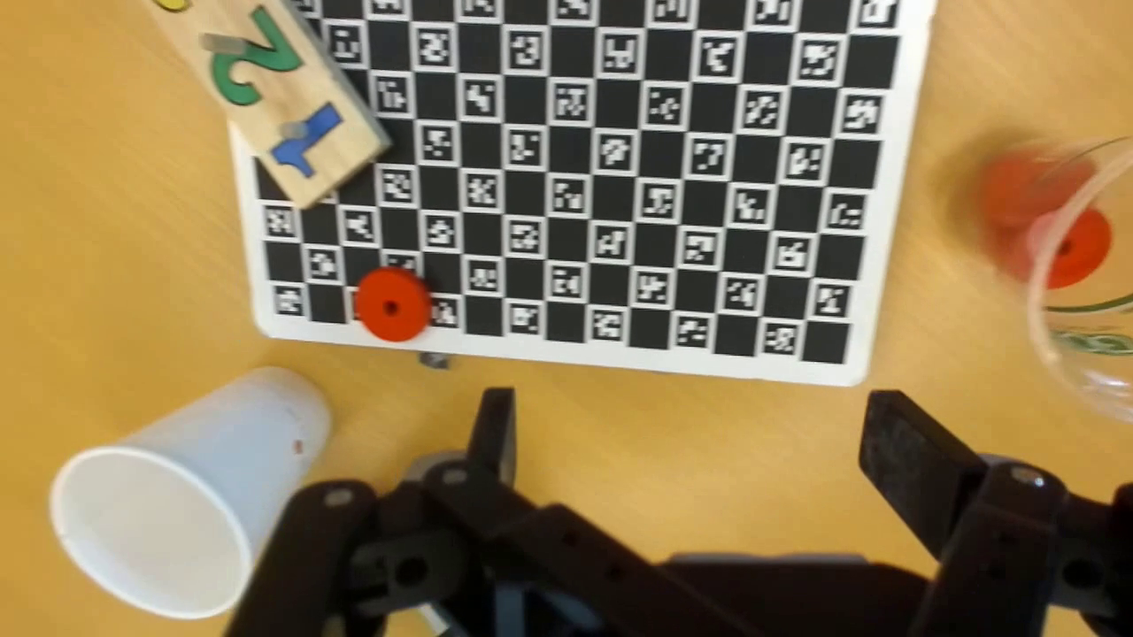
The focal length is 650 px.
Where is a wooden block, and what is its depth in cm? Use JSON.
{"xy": [265, 133], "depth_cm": 28.6}
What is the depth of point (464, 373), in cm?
35.1
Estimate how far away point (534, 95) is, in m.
0.279
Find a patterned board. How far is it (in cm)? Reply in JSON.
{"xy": [620, 350], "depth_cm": 31.1}
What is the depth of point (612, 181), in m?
0.286
